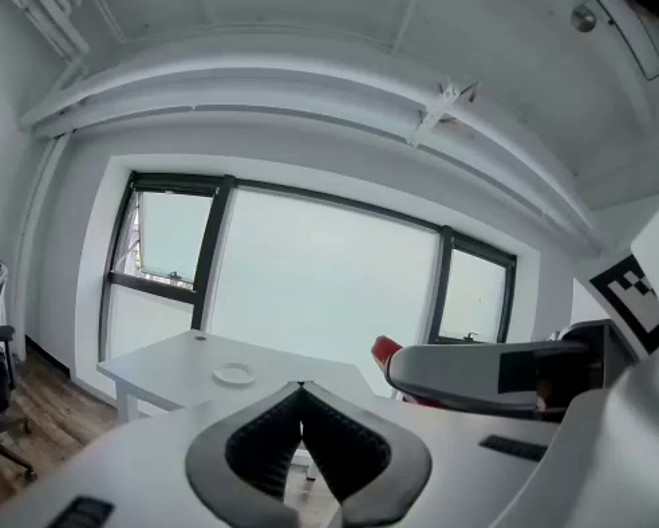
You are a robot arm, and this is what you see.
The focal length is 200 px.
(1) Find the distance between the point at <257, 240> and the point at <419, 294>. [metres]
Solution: 1.22
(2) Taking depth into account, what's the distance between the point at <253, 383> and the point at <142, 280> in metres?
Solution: 1.25
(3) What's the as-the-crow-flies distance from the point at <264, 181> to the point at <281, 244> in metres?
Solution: 0.45
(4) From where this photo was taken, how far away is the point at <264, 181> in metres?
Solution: 1.29
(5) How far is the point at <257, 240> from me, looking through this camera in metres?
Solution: 1.30
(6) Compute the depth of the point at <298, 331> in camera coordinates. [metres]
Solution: 1.28
